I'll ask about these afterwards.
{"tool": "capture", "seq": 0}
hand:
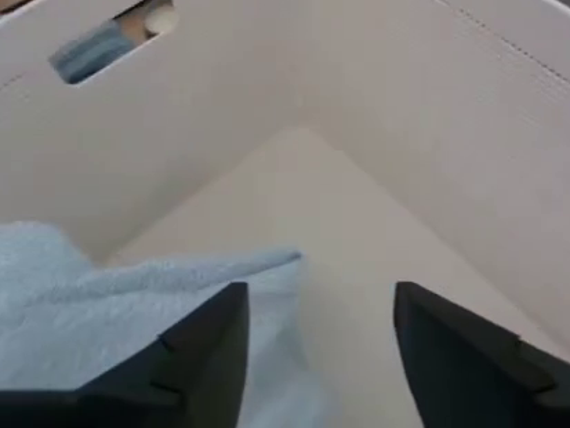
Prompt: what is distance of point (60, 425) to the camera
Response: Approximately 3.5 centimetres.

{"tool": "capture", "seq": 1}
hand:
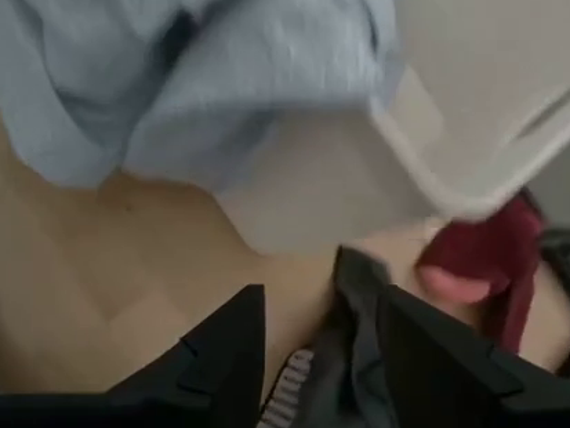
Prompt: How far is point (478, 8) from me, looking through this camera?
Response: Approximately 39.0 centimetres.

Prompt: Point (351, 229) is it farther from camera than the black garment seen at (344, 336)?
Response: No.

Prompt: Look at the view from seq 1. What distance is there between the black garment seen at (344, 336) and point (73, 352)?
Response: Approximately 20.2 centimetres.

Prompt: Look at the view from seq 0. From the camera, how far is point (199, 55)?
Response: Approximately 31.2 centimetres.

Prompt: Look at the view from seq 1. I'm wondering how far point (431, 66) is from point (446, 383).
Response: Approximately 41.5 centimetres.

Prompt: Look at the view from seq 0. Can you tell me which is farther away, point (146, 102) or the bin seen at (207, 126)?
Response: The bin seen at (207, 126).

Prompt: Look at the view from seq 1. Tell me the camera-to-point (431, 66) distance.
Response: Approximately 43.3 centimetres.

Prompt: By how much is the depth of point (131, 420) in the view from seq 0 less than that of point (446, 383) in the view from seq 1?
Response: 2.7 centimetres.

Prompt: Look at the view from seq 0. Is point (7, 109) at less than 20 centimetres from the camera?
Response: No.

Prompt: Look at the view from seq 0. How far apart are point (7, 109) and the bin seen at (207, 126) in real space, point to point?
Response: Approximately 14.3 centimetres.

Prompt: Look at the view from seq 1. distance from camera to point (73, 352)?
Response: Approximately 29.3 centimetres.

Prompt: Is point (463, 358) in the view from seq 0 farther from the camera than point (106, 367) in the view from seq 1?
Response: No.

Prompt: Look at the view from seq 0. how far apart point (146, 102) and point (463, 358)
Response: Approximately 28.2 centimetres.

